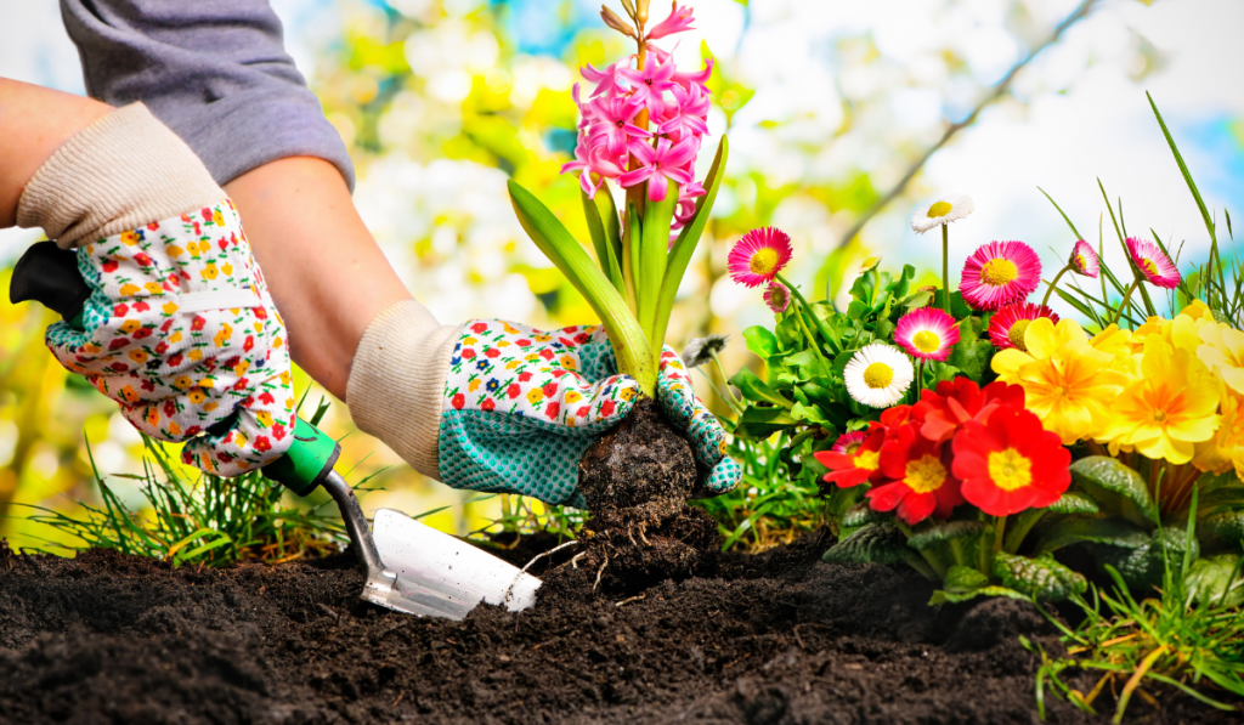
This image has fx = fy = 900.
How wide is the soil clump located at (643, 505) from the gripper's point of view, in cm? Probably around 5.3 centimetres.
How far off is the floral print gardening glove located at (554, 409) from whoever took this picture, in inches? Approximately 17.0 inches.
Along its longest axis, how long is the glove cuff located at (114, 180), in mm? It measures roughly 80 millimetres.
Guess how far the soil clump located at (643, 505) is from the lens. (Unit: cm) That's 39.9 centimetres.
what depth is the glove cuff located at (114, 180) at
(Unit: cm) It's about 38.5 centimetres away.
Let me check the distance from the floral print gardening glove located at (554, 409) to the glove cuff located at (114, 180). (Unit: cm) About 21.5 centimetres, straight-line.
